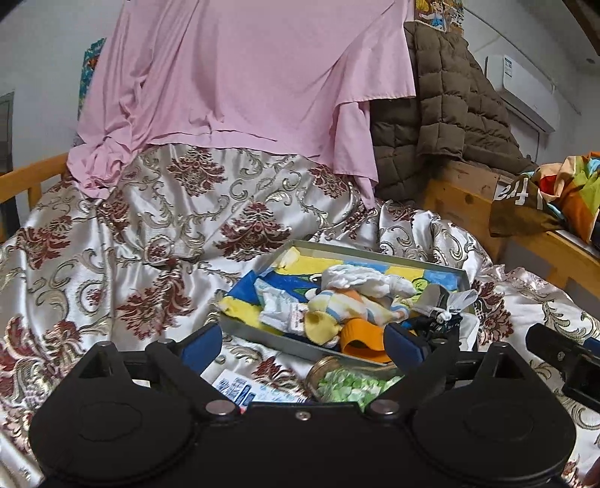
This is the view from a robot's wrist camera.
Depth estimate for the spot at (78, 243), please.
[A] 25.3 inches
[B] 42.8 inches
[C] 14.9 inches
[C] 14.9 inches
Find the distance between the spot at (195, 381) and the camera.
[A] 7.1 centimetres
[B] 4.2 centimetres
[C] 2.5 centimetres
[A] 7.1 centimetres
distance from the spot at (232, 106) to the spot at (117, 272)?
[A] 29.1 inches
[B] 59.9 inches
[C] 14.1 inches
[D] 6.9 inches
[A] 29.1 inches
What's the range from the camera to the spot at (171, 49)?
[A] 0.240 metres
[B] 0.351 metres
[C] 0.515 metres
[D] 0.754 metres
[D] 0.754 metres
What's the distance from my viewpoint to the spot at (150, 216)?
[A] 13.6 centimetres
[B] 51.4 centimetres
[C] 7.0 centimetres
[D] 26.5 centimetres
[B] 51.4 centimetres
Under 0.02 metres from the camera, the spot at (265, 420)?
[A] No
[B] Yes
[A] No
